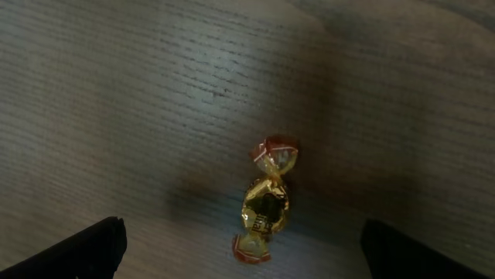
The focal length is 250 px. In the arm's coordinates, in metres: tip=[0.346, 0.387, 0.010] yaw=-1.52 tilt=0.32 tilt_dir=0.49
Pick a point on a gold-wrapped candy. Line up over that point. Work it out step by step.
Gold-wrapped candy: pixel (266, 203)
Where the gripper would land: (249, 211)
Offset right in the picture: about 0.006 m
Offset up in the picture: about 0.004 m
Picture right, in the arm's axes = (cos(yaw), sin(yaw)) = (cos(-1.52), sin(-1.52)) = (0.051, -0.999)
Picture up, in the arm's axes = (-sin(yaw), cos(yaw)) = (0.999, 0.051)
Move = offset right * picture right + offset up * picture up = 0.006 * (0.051, -0.999) + 0.004 * (0.999, 0.051) = (0.004, -0.006) m
Goal = tip + move = (0.346, 0.387) + (0.004, -0.006) = (0.350, 0.381) m
Length of the move = sqrt(0.004^2 + (-0.006)^2) = 0.007 m
Lined up before the move (within 0.02 m)? 0.007 < 0.02, so yes
